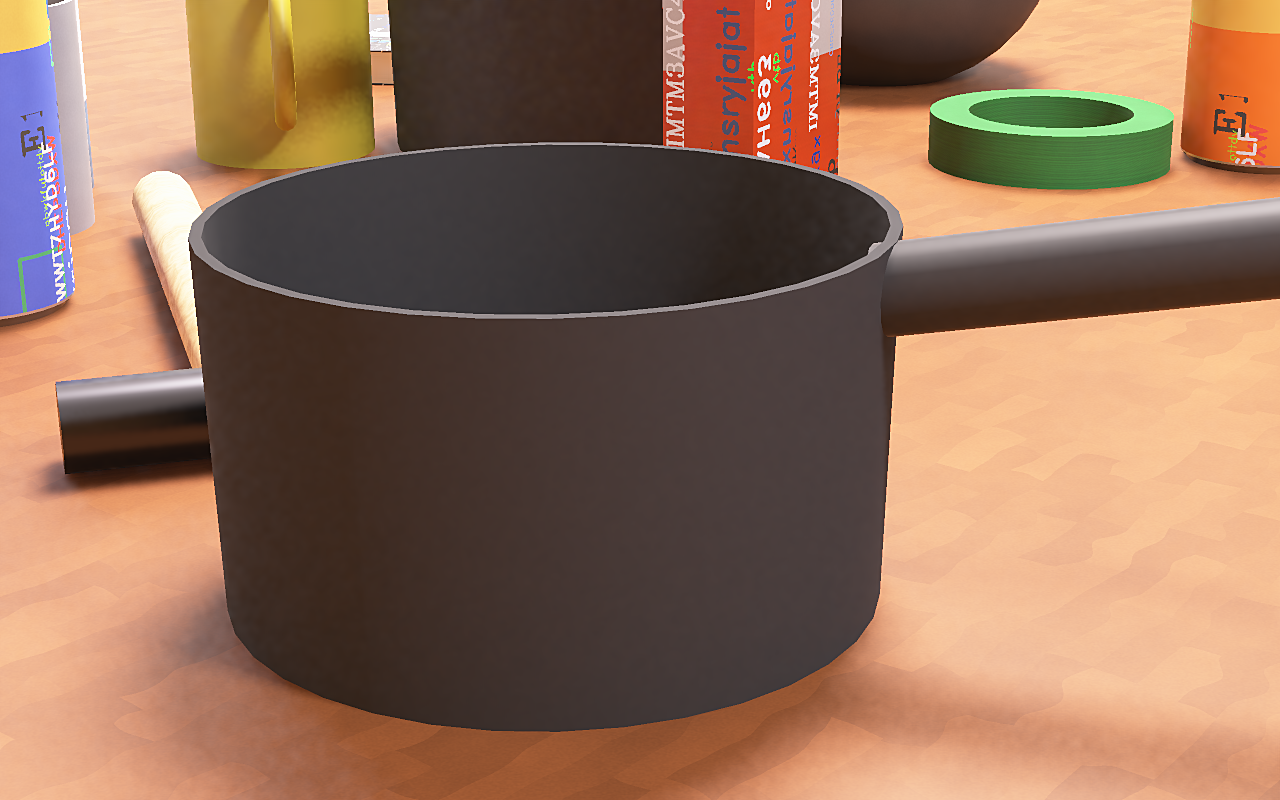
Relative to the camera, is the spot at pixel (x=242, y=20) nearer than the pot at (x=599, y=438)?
No
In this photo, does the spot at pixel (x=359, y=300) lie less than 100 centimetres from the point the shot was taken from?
Yes
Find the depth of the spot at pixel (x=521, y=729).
46.0 centimetres
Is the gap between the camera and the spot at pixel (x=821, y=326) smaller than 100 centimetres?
Yes
